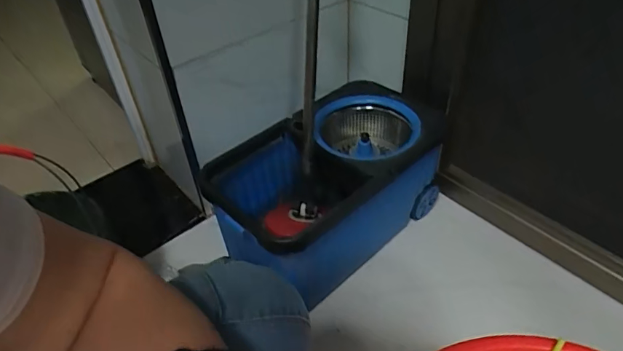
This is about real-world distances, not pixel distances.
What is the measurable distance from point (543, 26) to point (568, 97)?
0.16 m

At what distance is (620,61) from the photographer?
82.8 centimetres

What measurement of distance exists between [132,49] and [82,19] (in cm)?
42.5

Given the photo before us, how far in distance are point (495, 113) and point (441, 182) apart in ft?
0.72

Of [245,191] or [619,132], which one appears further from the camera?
[619,132]

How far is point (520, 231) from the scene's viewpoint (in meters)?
0.96

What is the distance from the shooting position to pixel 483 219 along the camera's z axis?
99.3cm

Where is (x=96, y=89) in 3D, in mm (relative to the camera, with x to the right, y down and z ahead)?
(-550, -219, 1184)

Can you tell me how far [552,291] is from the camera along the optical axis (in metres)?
0.88

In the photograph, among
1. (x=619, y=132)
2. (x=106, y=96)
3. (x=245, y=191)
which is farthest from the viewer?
(x=106, y=96)

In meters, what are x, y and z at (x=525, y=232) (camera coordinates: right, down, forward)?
(0.440, 0.117, 0.950)

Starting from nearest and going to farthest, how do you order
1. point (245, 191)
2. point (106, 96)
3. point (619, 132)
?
point (245, 191) < point (619, 132) < point (106, 96)

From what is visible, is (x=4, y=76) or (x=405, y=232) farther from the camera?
(x=4, y=76)

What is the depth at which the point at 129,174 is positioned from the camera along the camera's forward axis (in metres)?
1.06

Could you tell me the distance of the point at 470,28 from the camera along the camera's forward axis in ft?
2.50

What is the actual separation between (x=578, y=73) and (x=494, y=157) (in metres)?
0.21

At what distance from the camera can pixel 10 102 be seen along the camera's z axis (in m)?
1.18

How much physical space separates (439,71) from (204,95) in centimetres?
41.8

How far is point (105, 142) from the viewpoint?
1.11 meters

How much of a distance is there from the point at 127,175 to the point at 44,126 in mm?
284

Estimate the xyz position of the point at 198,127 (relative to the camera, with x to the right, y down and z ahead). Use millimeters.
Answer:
(-210, -88, 859)

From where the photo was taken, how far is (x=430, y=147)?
0.82 meters

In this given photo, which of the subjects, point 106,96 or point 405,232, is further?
point 106,96
